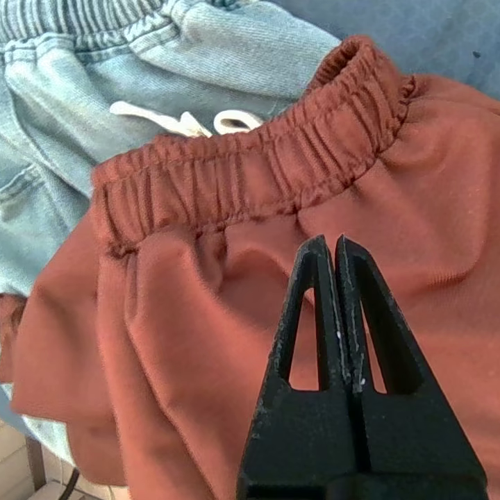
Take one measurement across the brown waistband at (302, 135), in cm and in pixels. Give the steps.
Real size ≈ 14.7 cm
Edges: (100, 238), (412, 80)
Size in the image = √((412 - 100)² + (238 - 80)²) = 350 px
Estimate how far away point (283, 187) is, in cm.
17.8
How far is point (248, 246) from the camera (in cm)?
16.8
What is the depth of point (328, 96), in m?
0.164
